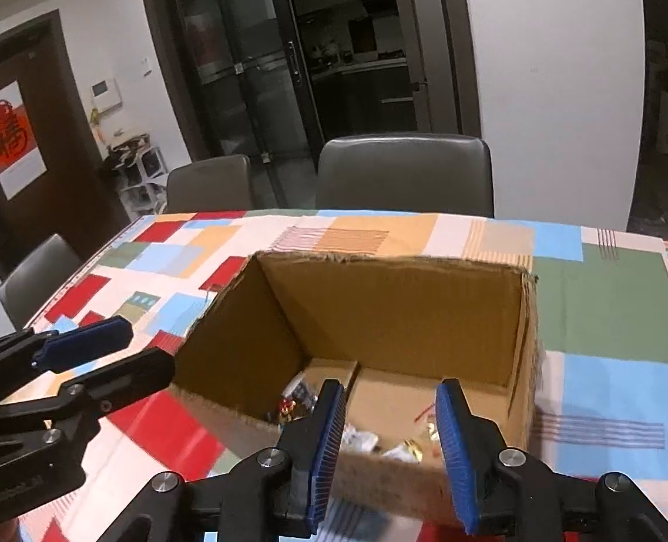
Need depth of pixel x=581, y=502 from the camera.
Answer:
52 millimeters.
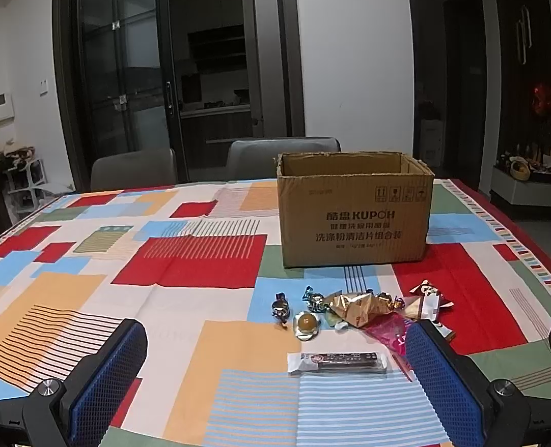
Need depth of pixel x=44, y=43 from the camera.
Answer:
1419 millimeters.
